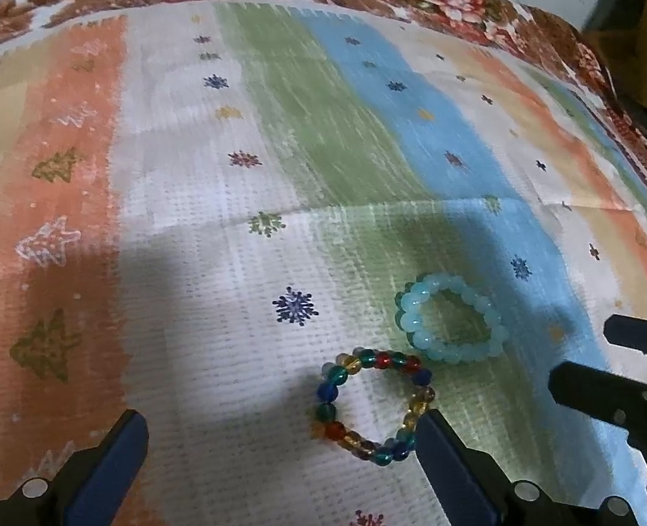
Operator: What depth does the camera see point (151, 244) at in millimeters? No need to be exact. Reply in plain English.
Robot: Roughly 188 millimetres from the viewpoint.
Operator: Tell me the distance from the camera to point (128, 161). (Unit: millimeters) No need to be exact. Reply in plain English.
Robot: 218 millimetres from the camera.
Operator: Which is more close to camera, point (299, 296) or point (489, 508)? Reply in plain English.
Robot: The closer one is point (489, 508).
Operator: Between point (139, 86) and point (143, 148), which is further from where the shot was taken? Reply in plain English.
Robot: Point (139, 86) sits farther back.
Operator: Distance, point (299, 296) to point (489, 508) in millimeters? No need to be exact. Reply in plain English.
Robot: About 144 millimetres, straight-line.
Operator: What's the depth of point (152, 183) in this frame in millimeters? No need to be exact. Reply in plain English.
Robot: I'd estimate 212 millimetres.
